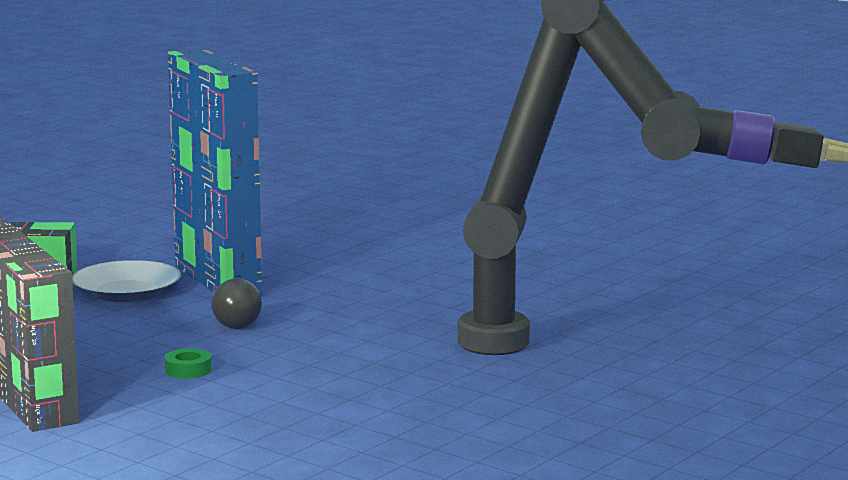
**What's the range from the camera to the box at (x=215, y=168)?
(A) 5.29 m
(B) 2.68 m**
B

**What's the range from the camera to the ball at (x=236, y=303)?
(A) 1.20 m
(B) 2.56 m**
B

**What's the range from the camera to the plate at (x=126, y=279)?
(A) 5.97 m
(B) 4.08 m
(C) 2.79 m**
C

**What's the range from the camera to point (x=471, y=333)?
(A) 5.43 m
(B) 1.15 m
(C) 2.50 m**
C

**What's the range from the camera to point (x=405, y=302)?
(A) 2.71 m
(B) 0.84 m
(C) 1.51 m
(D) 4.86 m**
A

